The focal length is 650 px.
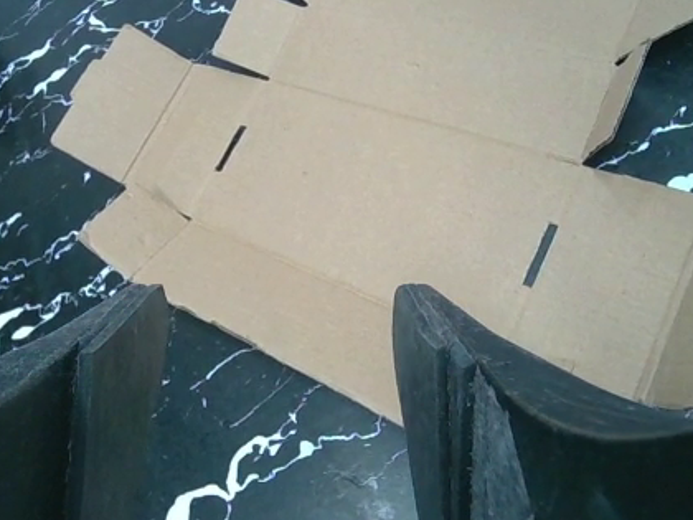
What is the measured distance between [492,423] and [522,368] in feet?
0.054

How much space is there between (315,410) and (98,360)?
0.202 m

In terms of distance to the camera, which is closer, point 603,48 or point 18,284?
point 603,48

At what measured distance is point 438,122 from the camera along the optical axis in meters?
0.319

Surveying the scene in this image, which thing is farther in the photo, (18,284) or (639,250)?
(18,284)

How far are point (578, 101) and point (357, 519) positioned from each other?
207mm

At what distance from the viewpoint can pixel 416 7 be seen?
0.347 metres

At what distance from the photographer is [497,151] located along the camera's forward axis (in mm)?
304

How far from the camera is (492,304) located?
11.09 inches

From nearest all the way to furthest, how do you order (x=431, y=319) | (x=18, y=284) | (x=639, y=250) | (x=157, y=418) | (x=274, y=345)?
(x=431, y=319) → (x=639, y=250) → (x=274, y=345) → (x=157, y=418) → (x=18, y=284)

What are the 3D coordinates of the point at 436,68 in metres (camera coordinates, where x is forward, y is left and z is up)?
(0.330, -0.046, 0.098)

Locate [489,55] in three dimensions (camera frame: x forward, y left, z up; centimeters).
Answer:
(32.2, -7.1, 10.2)

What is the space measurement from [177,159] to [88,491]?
292 mm

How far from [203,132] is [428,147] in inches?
5.23

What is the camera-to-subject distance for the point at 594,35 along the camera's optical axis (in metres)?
0.307

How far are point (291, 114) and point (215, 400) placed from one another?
155mm

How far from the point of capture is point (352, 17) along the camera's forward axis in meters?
0.360

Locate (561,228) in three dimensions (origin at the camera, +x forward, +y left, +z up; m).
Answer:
(0.283, -0.092, 0.014)

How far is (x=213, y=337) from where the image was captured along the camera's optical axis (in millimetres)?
322

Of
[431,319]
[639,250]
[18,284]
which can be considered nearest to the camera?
[431,319]

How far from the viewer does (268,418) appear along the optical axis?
0.980 feet

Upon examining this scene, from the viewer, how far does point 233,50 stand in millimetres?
371

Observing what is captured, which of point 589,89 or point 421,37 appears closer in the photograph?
point 589,89
